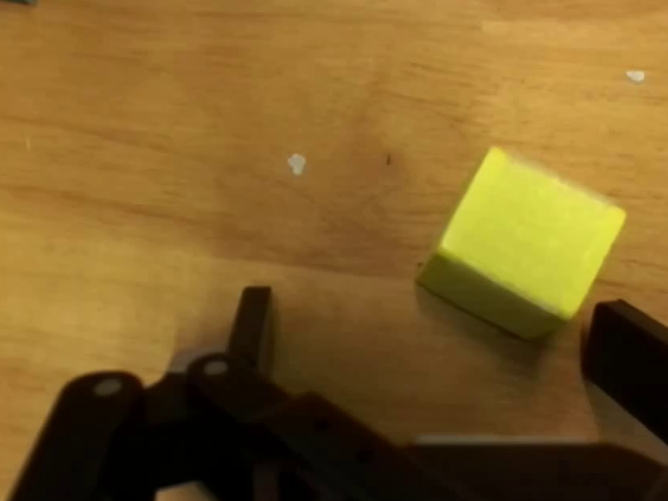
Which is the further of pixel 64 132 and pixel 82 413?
pixel 64 132

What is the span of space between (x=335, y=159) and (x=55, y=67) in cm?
8.9

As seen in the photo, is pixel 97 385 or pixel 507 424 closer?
pixel 97 385

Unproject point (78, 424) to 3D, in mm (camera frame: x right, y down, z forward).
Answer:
(-42, 28, 95)

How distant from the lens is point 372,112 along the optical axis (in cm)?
17.1

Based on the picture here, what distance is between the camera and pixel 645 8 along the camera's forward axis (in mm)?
171

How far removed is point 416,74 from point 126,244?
97 mm

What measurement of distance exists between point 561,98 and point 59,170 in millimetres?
147

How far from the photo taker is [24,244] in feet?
0.559

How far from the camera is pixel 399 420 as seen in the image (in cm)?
15.9

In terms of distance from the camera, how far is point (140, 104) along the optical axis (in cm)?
17.5

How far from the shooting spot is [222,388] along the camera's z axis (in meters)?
0.107

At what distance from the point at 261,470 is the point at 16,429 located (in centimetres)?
10.5

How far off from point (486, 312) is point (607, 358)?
1.28 inches

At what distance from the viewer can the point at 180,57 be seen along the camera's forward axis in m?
0.176

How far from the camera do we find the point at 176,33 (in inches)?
6.97

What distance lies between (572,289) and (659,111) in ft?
0.235

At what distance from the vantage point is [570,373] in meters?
0.158

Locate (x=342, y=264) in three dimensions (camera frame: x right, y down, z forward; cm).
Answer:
(0.2, 0.4, 16.5)

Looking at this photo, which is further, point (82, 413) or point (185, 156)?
point (185, 156)

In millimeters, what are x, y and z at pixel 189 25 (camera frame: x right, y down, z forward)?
(-43, -67, 177)
